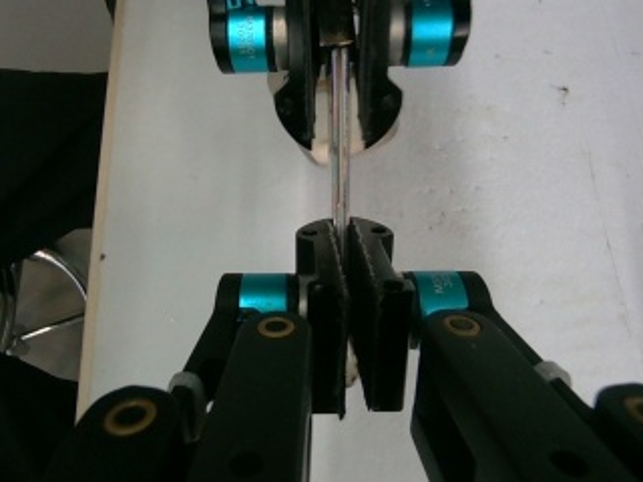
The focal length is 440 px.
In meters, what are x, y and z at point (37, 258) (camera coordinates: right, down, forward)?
(-0.540, 0.033, 0.794)

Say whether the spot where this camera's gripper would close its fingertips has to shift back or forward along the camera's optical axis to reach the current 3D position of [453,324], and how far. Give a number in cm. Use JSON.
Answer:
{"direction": "back", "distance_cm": 4.2}

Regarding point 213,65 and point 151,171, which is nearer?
point 151,171

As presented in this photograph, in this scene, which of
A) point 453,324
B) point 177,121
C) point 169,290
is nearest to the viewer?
point 453,324

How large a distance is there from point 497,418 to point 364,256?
4.5cm

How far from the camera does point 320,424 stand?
19.7cm

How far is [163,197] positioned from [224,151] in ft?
0.131

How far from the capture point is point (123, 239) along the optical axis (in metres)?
0.212

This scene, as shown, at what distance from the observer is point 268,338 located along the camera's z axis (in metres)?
0.064

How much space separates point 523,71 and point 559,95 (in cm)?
2.5

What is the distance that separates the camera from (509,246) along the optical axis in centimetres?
23.2

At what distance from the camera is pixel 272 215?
223mm

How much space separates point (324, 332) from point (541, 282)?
185 millimetres

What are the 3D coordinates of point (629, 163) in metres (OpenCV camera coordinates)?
(0.173, -0.043, 0.254)

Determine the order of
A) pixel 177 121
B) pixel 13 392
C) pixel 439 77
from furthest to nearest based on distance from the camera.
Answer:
pixel 13 392 > pixel 439 77 > pixel 177 121

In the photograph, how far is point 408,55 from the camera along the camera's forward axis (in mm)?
94

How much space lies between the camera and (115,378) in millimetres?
194

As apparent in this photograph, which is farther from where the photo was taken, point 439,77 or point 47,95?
point 47,95

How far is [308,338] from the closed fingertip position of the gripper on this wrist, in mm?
49

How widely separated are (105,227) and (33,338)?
69.4cm

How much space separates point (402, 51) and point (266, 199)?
0.143 meters

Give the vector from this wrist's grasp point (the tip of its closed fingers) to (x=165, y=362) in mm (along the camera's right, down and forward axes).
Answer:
(-74, 50, 85)

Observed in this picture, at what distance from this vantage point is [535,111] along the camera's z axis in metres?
0.258

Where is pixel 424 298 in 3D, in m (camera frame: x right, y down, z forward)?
(0.018, 0.010, 0.079)

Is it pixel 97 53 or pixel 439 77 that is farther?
pixel 97 53

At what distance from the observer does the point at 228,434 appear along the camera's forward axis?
4.7cm

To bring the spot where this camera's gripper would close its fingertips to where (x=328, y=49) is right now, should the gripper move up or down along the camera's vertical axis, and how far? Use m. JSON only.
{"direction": "up", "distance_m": 0.048}
